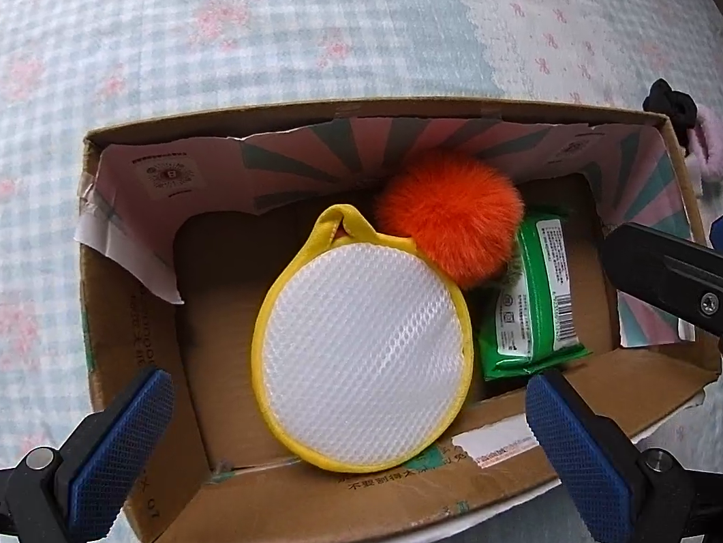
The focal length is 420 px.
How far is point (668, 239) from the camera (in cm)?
8.5
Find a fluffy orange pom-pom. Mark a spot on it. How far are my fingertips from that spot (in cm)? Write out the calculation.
Where the fingertips would meet: at (351, 361), depth ≈ 13.1 cm
Fluffy orange pom-pom: at (458, 207), depth ≈ 18.9 cm
Forward = object depth − fingertip depth = 18.9 − 13.1 = 5.8 cm
Right of the fingertips ≈ 4.9 cm
Down from the fingertips ≈ -5.5 cm
Total distance = √(forward² + right² + down²) = √(5.8² + 4.9² + (-5.5)²) = 9.4 cm
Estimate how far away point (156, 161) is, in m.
0.170
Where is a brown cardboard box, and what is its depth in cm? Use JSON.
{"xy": [220, 490], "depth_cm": 17.9}
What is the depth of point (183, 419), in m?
0.193
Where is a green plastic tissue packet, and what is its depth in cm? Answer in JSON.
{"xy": [527, 333], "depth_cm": 22.5}
